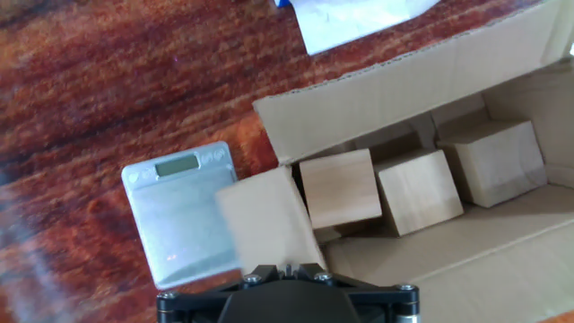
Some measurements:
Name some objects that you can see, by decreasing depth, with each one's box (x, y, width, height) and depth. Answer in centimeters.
1. silver digital scale: [121, 142, 118, 148], 39.7 cm
2. wooden cube: [375, 151, 89, 85], 35.1 cm
3. wooden cube: [438, 121, 109, 86], 34.6 cm
4. wooden cube: [300, 149, 81, 80], 34.4 cm
5. cardboard box: [255, 0, 319, 323], 26.8 cm

